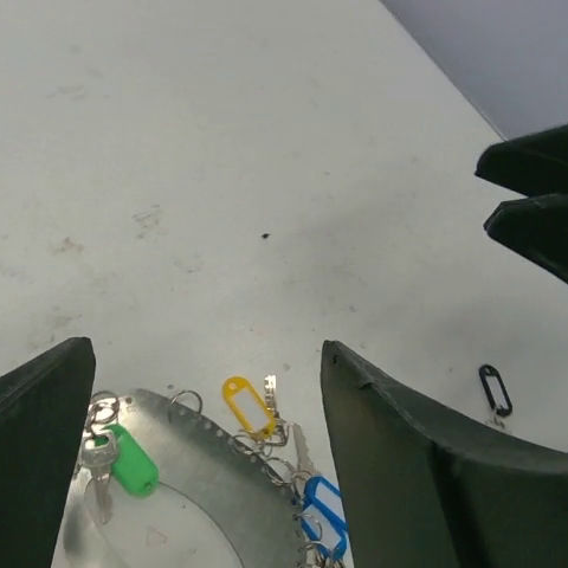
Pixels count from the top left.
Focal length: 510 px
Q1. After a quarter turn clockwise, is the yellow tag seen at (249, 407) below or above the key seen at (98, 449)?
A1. below

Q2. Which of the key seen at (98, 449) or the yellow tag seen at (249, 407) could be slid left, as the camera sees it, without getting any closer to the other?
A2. the key

